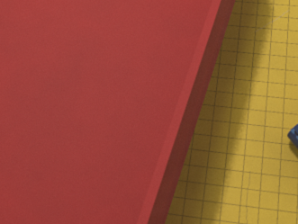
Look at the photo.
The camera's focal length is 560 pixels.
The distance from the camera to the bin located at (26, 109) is 32 cm.
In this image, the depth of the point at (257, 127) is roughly 31 cm.
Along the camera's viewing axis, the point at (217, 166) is 30 cm out.
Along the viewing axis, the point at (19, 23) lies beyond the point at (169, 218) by 6 cm.
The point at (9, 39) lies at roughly 34 cm from the camera.
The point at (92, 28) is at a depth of 35 cm.
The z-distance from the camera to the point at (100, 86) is 32 cm.
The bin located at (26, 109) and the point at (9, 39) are 5 cm apart.
